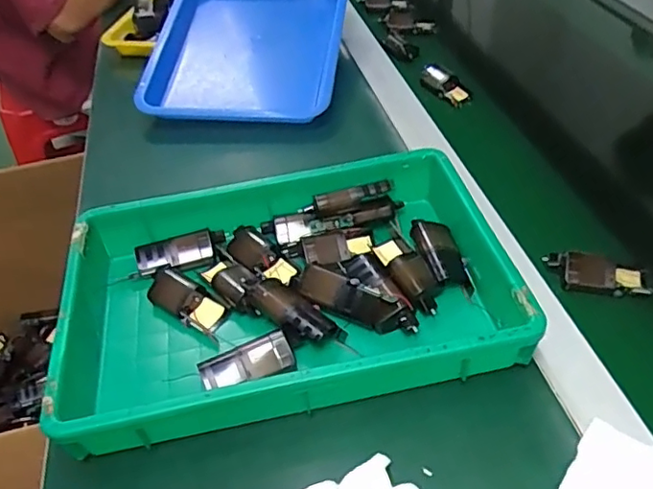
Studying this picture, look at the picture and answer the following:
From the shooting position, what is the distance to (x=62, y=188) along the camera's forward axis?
0.97 metres

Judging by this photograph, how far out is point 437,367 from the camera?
1.416 feet

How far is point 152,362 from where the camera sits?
518 millimetres

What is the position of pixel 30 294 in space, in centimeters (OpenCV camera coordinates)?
(-57.4, 9.8, 110.4)

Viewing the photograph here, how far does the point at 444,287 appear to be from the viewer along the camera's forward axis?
527mm

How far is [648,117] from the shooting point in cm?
134.1

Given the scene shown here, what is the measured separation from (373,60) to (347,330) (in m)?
0.62

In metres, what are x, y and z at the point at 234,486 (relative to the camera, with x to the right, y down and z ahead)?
(-0.070, 0.184, 0.435)

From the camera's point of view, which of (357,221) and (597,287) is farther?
(357,221)

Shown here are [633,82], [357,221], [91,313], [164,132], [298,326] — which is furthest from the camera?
[633,82]

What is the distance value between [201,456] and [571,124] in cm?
127.9

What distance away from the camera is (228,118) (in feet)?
2.56

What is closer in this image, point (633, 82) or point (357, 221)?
point (357, 221)

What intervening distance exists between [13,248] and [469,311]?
88.4cm

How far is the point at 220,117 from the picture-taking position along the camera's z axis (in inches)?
30.89

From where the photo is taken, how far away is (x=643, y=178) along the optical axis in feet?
4.53

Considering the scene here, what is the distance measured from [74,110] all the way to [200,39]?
65.3cm

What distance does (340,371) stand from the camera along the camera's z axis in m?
0.41

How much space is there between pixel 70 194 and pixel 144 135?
0.29 meters

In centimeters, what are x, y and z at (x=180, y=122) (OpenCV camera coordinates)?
(-19.9, -16.7, 78.3)

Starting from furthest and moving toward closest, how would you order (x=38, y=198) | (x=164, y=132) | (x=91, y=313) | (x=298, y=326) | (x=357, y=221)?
(x=38, y=198) > (x=164, y=132) > (x=357, y=221) > (x=91, y=313) > (x=298, y=326)

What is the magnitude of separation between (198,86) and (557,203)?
58.2 cm
